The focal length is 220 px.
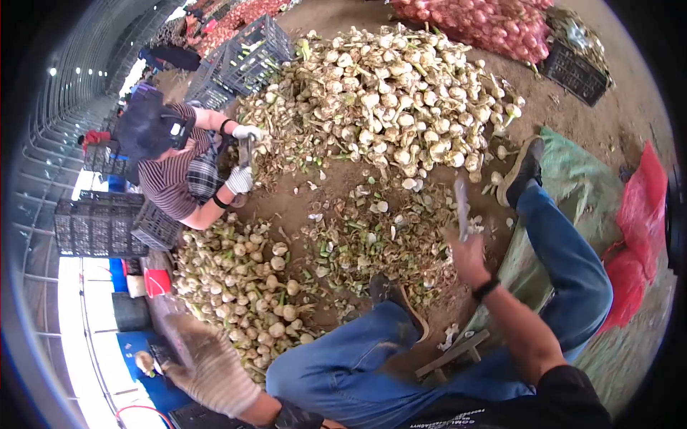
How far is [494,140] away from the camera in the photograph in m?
0.580

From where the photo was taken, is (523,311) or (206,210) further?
(206,210)

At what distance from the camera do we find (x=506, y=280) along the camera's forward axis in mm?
526

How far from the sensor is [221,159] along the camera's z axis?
1.083 m

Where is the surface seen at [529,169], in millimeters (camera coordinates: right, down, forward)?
(531, -149, 470)

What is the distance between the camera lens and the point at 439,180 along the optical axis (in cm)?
66.3

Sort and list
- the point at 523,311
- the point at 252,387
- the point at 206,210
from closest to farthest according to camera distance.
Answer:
the point at 252,387 → the point at 523,311 → the point at 206,210

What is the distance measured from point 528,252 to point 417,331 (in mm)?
432

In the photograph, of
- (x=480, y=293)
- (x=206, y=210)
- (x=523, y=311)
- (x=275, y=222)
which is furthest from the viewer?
(x=275, y=222)

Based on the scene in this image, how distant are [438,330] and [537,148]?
0.654 m

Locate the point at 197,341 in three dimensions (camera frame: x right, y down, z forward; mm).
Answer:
(-207, 167, 214)

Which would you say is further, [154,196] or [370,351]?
[154,196]

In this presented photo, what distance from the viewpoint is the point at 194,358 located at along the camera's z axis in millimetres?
203

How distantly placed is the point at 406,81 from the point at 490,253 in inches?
22.43

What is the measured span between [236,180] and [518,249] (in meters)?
0.992

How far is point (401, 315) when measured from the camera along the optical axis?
0.536m

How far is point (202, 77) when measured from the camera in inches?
39.46

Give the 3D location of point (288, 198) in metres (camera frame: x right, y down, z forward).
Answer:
(-0.235, -0.086, 0.851)

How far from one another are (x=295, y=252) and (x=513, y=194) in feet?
2.564

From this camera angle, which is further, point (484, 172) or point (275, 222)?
point (275, 222)

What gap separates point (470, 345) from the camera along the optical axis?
534 mm

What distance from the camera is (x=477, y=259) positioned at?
0.392 metres

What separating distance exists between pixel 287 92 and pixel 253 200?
0.520 m
